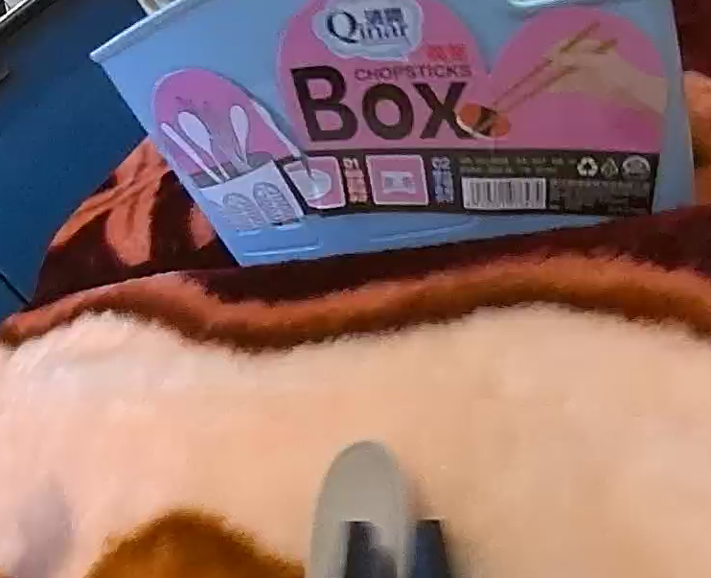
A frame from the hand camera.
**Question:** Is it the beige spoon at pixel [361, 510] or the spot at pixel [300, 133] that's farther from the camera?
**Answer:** the spot at pixel [300, 133]

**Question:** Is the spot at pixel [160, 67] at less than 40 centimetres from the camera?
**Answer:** yes

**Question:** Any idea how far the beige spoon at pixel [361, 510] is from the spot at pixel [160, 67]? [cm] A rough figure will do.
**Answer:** 16 centimetres

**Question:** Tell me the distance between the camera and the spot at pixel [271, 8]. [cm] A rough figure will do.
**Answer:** 16 centimetres

